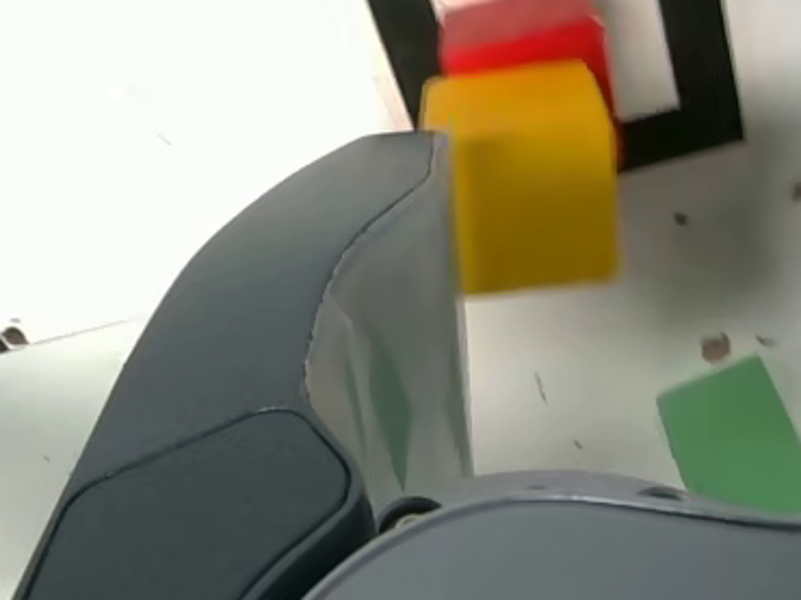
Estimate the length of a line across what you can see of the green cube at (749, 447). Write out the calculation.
Physical span ≈ 4.2 cm
Edges: (685, 480), (792, 427)
Span in pixels = √((792 - 685)² + (480 - 427)²) = 119 px
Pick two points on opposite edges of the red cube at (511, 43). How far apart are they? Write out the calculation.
Physical span ≈ 4.2 cm
Edges: (440, 43), (607, 43)
Span in pixels = 607 - 440 = 167 px
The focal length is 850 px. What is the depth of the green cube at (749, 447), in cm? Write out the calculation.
Depth = focal length · physical span / span in pixels = 850 · 4.2 / 119 = 30.0 cm
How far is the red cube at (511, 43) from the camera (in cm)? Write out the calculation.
Depth = focal length · physical span / span in pixels = 850 · 4.2 / 167 = 21.4 cm
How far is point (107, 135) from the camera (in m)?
0.27
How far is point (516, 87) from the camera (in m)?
0.20
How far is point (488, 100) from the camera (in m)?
0.19
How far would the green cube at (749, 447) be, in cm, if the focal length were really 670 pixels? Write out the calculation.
Depth = focal length · physical span / span in pixels = 670 · 4.2 / 119 = 23.6 cm
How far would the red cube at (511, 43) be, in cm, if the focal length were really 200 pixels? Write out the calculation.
Depth = focal length · physical span / span in pixels = 200 · 4.2 / 167 = 5.0 cm
